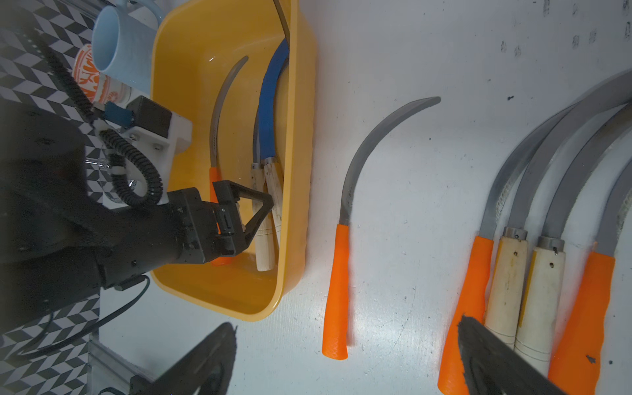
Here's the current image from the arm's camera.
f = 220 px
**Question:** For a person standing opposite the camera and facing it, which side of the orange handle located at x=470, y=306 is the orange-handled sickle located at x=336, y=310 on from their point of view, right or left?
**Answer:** right

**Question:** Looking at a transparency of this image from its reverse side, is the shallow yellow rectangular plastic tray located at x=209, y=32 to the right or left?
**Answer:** right

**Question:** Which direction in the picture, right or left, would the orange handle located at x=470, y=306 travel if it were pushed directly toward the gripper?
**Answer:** left

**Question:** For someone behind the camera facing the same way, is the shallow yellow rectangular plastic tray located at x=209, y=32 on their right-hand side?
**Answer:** no

